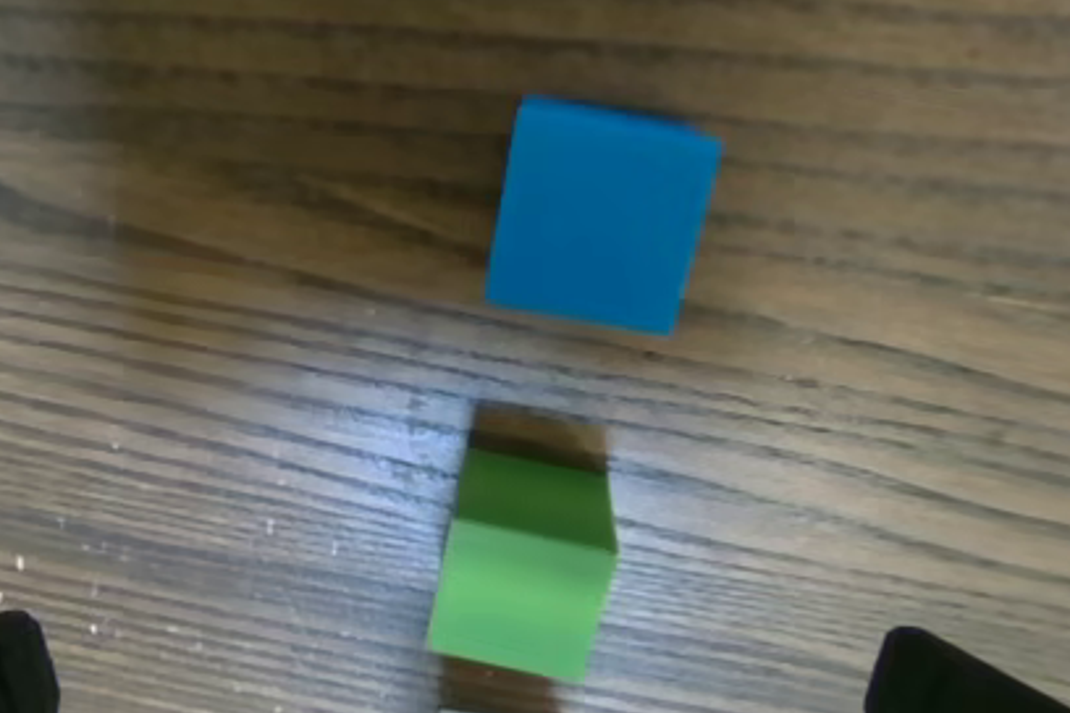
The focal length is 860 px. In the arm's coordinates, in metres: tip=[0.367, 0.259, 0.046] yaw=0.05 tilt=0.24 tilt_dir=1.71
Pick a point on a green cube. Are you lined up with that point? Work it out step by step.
Green cube: pixel (531, 533)
Where the gripper would land: (485, 504)
Error right in the image ≈ 0.007 m
Error up in the image ≈ -0.003 m
Image right, in the arm's axes = (cos(yaw), sin(yaw)) = (cos(0.05), sin(0.05)) = (0.999, 0.050)
Image up, in the arm's axes = (-sin(yaw), cos(yaw)) = (-0.050, 0.999)
Move = error right × image right + error up × image up = 0.007 × (0.999, 0.050) + (-0.003) × (-0.050, 0.999) = (0.007, -0.003) m
Goal = tip + move = (0.367, 0.259) + (0.007, -0.003) = (0.374, 0.256) m
Distance to move = √(0.007² + (-0.003)²) = 0.008 m
Lined up (within 0.02 m)? 0.008 < 0.02, so yes
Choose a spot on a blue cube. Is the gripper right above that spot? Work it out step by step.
Blue cube: pixel (607, 171)
Where the gripper would land: (485, 504)
Error right in the image ≈ 0.017 m
Error up in the image ≈ 0.050 m
Image right, in the arm's axes = (cos(yaw), sin(yaw)) = (cos(0.05), sin(0.05)) = (0.999, 0.050)
Image up, in the arm's axes = (-sin(yaw), cos(yaw)) = (-0.050, 0.999)
Move = error right × image right + error up × image up = 0.017 × (0.999, 0.050) + 0.050 × (-0.050, 0.999) = (0.014, 0.051) m
Goal = tip + move = (0.367, 0.259) + (0.014, 0.051) = (0.381, 0.310) m
Distance to move = √(0.014² + 0.051²) = 0.053 m
Lined up (within 0.02 m)? 0.053 ≥ 0.02, so no
